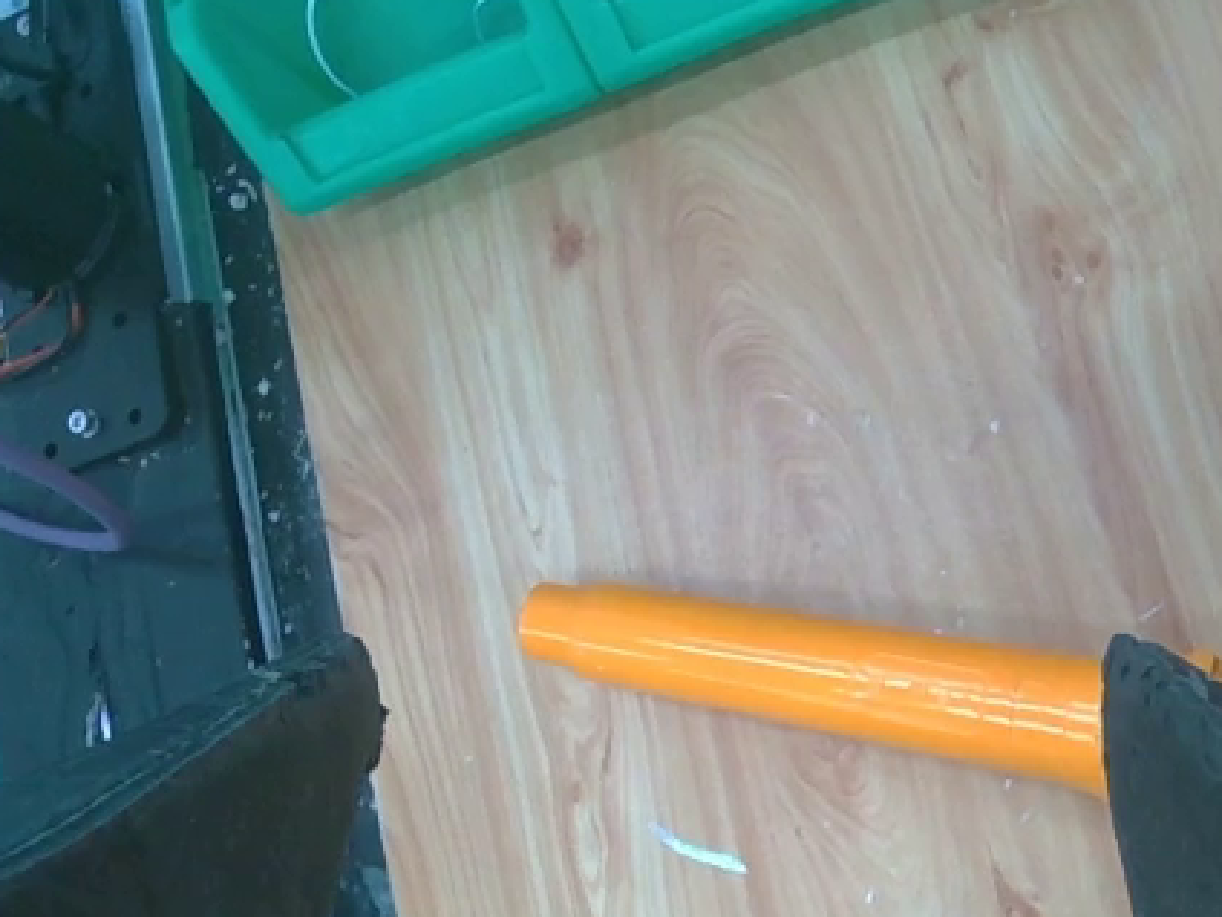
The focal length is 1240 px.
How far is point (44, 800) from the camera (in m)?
0.093
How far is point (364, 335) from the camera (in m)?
0.450
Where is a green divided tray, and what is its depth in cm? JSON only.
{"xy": [442, 24], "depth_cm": 45.5}
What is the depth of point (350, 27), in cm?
46.5
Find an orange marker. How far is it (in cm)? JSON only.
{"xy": [978, 702], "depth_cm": 33.6}
